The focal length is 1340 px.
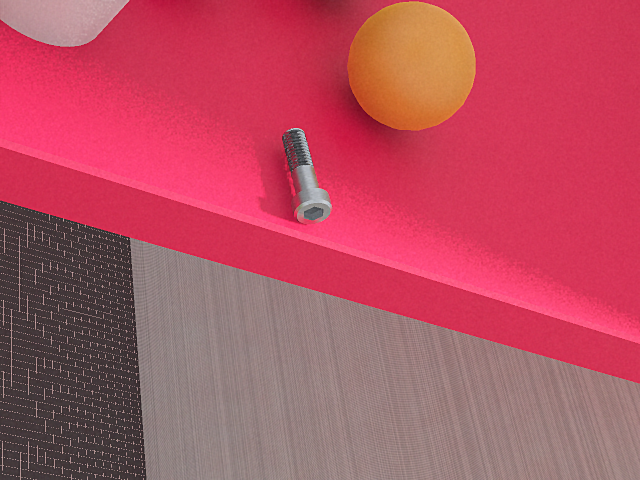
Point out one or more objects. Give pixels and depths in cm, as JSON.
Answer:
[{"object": "ball", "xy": [411, 65], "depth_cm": 56.6}]

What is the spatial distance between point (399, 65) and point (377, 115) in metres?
0.029

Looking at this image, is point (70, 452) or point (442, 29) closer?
point (442, 29)

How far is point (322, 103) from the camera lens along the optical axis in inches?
23.17

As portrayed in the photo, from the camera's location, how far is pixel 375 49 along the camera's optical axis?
57.1 cm

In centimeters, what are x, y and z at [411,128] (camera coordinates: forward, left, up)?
(58.9, -4.0, 4.9)

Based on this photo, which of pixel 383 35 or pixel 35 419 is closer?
pixel 383 35

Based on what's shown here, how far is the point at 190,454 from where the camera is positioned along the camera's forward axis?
4.219 ft

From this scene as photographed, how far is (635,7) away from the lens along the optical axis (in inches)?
33.84

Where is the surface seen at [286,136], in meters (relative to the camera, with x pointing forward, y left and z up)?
(0.544, 0.014, 0.042)

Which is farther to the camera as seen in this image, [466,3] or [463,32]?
[466,3]

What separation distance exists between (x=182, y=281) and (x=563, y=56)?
2.355 feet

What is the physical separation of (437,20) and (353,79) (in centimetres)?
4.4

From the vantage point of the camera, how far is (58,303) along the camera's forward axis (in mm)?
1424

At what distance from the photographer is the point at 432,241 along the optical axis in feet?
1.880

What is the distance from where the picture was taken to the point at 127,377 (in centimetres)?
141.7

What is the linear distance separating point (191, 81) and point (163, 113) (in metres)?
0.029

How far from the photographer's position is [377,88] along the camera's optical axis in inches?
22.58
